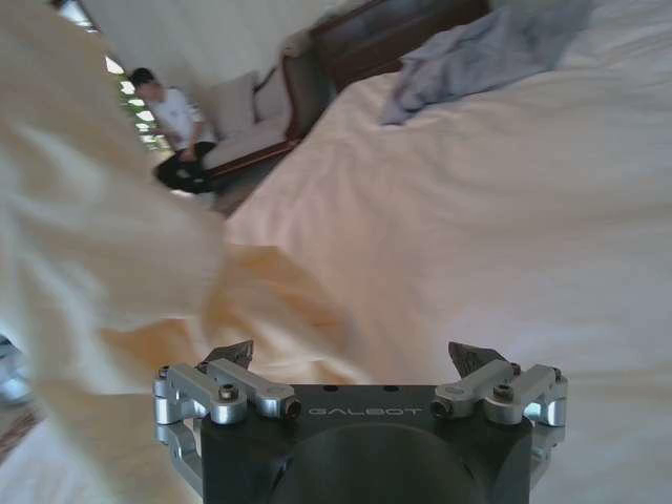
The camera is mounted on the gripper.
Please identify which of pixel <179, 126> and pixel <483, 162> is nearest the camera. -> pixel <483, 162>
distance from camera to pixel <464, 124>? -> 30.8 in
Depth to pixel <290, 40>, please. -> 109.1 in
